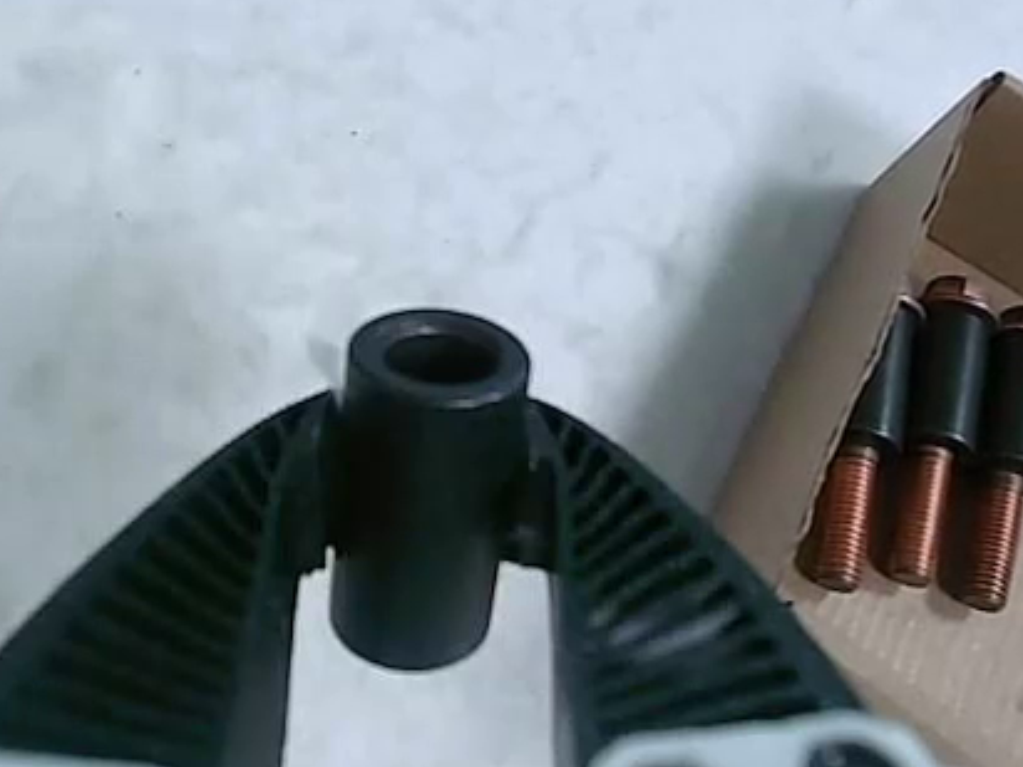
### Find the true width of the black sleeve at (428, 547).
2.7 centimetres.

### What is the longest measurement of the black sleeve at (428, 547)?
4.3 centimetres.

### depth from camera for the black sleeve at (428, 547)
12.6 centimetres.

